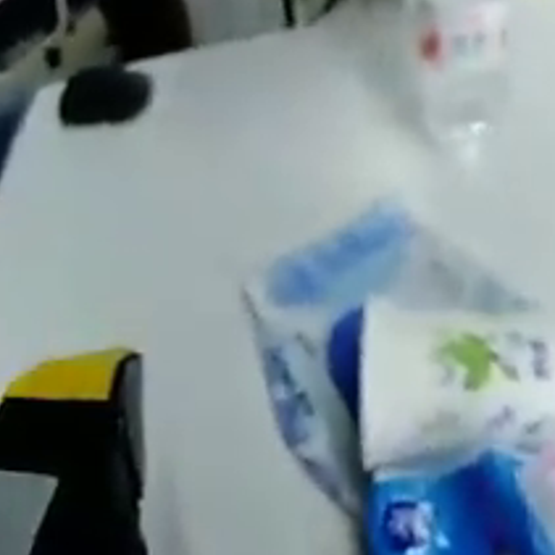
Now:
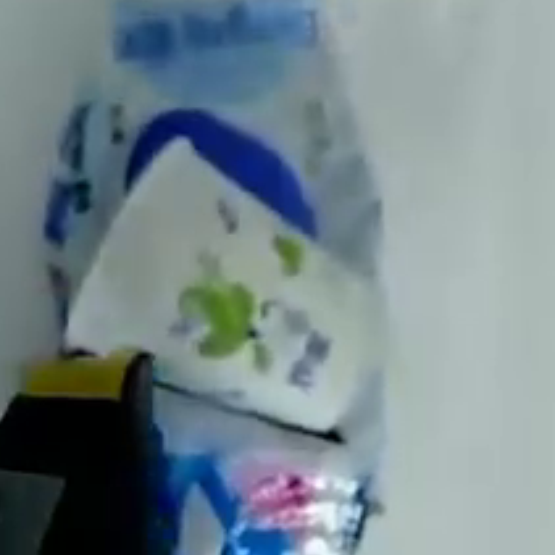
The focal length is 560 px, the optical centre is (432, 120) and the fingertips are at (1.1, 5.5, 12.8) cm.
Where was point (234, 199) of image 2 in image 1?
[432, 313]
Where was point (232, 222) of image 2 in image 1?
[440, 316]
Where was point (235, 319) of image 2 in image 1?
[477, 354]
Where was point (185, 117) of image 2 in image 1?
[355, 311]
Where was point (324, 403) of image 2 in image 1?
out of view
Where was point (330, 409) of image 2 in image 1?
out of view
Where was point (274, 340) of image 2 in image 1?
[510, 355]
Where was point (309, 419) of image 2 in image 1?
out of view
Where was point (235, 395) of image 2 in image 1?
[505, 417]
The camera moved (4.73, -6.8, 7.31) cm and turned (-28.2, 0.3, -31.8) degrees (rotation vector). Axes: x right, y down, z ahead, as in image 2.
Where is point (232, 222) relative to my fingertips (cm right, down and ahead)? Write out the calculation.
Match in image 1: (440, 316)
Lens distortion: large, but it mostly cancels out here
Without the rotation = (440, 316) rotated by (28.2, -0.3, 31.8) degrees = (411, 21)
Disparity in y = 21 - 222 = -201 px
Pixels from centre = 21 - 120 = -99 px
Depth = (focal length * move down - pixels from centre * move ahead) / disparity = (560 * (-6.8) - (-99) * 7.31) / (-201) = (-3808 - (-723.69)) / (-201) = -3084.31 / (-201) = 15.3 cm
Right of the camera ≈ -5.8 cm
Down from the camera ≈ 3.0 cm
Offset = (right, down, depth) - fingertips = (-5.8, 3.0, 15.3) - (1.1, 5.5, 12.8) = (-6.9, -2.5, 2.5) cm
Would closing now pinch that exact spot? no
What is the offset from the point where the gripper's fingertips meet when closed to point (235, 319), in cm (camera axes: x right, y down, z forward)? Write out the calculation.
Match in image 1: (477, 354)
Lens distortion: large, but it mostly cancels out here
Without the rotation = (477, 354) rotated by (28.2, -0.3, 31.8) degrees = (423, 68)
Disparity in y = 68 - 319 = -251 px
Pixels from centre = 68 - 120 = -52 px
Depth = (focal length * move down - pixels from centre * move ahead) / disparity = (560 * (-6.8) - (-52) * 7.31) / (-251) = (-3808 - (-380.12)) / (-251) = -3427.88 / (-251) = 13.7 cm
Right of the camera ≈ -5.3 cm
Down from the camera ≈ 5.4 cm
Offset = (right, down, depth) - fingertips = (-5.3, 5.4, 13.7) - (1.1, 5.5, 12.8) = (-6.4, -0.1, 0.9) cm
Would closing now pinch that exact spot? no
